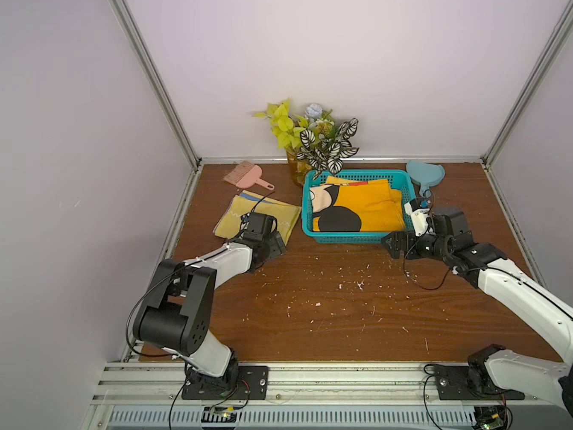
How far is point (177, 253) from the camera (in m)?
0.992
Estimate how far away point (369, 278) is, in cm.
92.3
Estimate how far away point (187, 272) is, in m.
0.512
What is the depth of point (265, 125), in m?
0.985
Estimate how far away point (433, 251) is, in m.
0.693
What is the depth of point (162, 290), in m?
0.475
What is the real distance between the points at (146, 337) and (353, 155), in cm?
68.8
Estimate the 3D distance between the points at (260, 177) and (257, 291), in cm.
44.0
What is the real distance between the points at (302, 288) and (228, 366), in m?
0.296
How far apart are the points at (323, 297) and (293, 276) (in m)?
0.113
